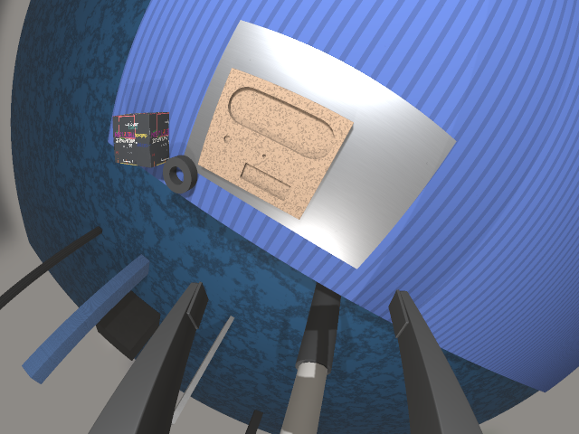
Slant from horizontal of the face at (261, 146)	0°
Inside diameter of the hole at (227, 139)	0.5in
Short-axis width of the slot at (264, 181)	1.0in
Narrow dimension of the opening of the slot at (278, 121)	2.1in
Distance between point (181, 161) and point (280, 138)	6.5in
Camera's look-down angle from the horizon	62°
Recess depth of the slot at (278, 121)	0.3in
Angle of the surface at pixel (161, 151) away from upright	0°
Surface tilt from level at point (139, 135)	0°
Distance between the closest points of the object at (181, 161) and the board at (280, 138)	0.7in
